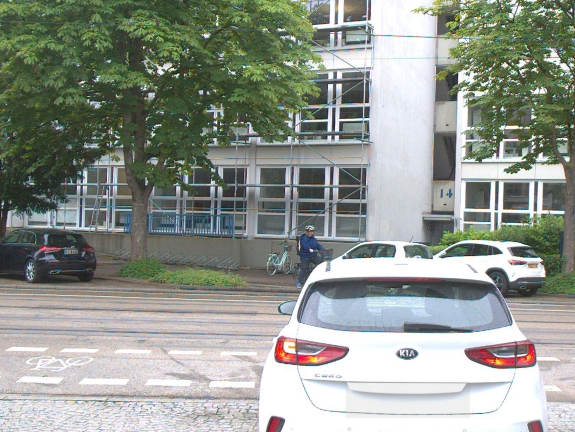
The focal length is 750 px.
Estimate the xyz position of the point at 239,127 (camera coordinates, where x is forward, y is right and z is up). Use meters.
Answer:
(27.76, -1.74, 3.09)

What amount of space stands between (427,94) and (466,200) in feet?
17.2

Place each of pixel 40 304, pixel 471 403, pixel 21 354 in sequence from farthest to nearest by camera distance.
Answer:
pixel 40 304 → pixel 21 354 → pixel 471 403

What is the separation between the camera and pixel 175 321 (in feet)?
43.6

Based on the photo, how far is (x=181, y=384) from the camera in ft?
27.8

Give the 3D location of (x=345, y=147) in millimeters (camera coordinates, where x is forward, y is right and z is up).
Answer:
(30552, 2345, 2661)

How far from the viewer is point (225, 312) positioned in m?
14.9

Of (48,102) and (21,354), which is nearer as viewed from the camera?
(21,354)

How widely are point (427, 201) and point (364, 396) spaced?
3282cm

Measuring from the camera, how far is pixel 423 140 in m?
35.4

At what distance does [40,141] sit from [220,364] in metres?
16.2

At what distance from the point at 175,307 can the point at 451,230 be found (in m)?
23.3

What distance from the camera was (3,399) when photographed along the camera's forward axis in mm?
7635

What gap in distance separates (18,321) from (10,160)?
15.8 metres

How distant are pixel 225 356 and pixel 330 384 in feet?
19.7

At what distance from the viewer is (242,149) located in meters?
32.8

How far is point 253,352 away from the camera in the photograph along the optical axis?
10.4 meters

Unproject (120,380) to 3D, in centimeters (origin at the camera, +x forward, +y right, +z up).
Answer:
(866, -188, -178)

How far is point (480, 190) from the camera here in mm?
38129

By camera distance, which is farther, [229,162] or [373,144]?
[229,162]

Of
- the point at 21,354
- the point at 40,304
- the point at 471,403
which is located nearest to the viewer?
the point at 471,403

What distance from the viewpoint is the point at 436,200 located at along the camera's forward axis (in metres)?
36.8

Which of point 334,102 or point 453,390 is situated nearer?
point 453,390
